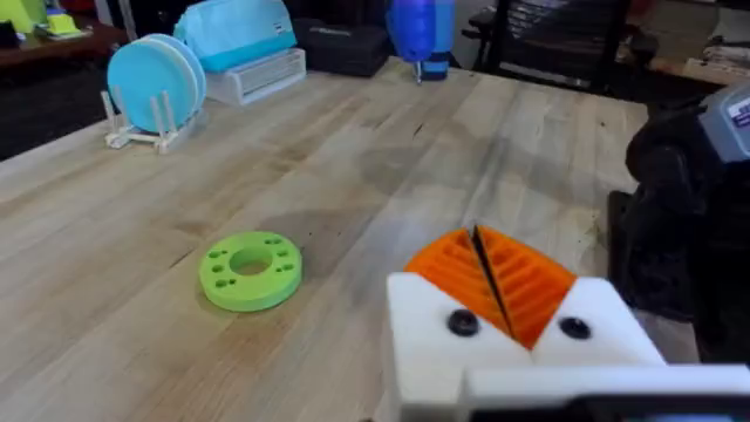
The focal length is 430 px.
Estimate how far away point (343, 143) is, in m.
0.632
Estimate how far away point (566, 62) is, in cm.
158.6
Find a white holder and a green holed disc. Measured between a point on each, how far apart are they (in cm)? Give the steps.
White holder: pixel (123, 134), depth ≈ 58.7 cm
Green holed disc: pixel (251, 264), depth ≈ 40.8 cm
Offset in the image plane ≈ 27.6 cm
Depth offset = 58.7 − 40.8 = 17.9 cm
Distance = √(offset in the image plane² + depth offset²) = √(27.6² + 17.9²) = 32.9 cm
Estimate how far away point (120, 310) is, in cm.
36.1
